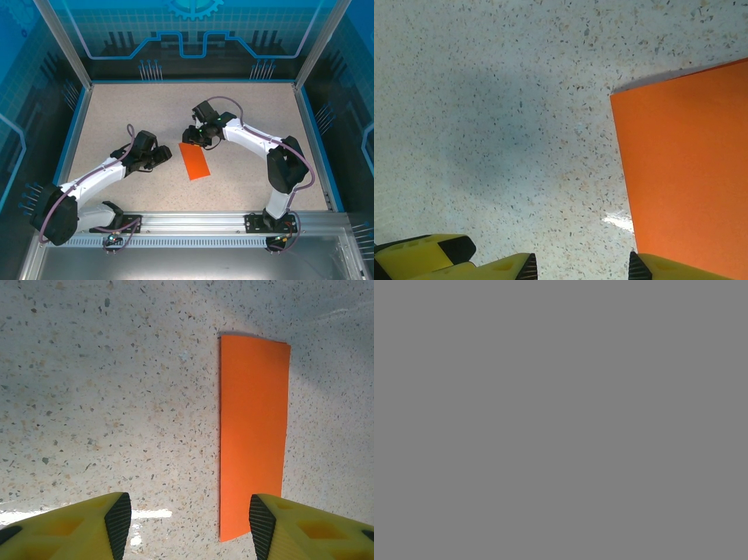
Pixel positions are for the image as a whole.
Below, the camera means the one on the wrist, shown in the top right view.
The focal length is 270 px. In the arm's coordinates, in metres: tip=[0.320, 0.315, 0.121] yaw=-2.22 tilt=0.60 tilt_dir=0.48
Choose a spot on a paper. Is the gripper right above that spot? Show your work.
Paper: at (704, 178)
Where the gripper would land: (667, 186)
Offset right in the image: about 0.023 m
Offset up in the image: about 0.009 m
Image right, in the arm's axes = (cos(yaw), sin(yaw)) = (cos(-2.22), sin(-2.22)) = (-0.605, -0.797)
Image up, in the arm's axes = (-sin(yaw), cos(yaw)) = (0.797, -0.605)
Move = offset right * image right + offset up * image up = 0.023 * (-0.605, -0.797) + 0.009 * (0.797, -0.605) = (-0.007, -0.024) m
New position = tip + move = (0.320, 0.315) + (-0.007, -0.024) = (0.313, 0.291) m
Length of the move = sqrt((-0.007)^2 + (-0.024)^2) = 0.025 m
Lined up (within 0.02 m)? 0.025 >= 0.02, so no
